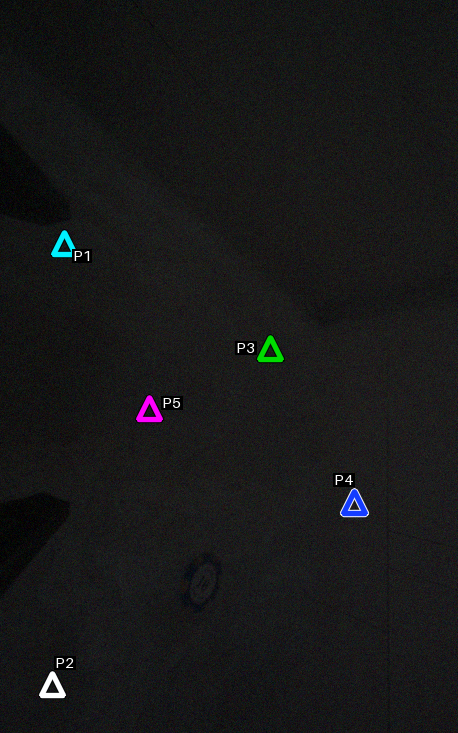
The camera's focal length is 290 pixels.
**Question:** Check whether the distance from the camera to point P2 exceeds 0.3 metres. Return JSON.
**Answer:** {"result": false}

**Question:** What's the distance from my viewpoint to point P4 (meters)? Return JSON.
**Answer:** {"result_m": 0.385}

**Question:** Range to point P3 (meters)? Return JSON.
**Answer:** {"result_m": 0.349}

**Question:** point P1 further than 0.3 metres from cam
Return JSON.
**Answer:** {"result": false}

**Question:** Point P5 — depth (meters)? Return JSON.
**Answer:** {"result_m": 0.224}

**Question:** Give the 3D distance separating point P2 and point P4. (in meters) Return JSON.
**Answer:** {"result_m": 0.328}

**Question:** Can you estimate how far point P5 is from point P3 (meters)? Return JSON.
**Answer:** {"result_m": 0.171}

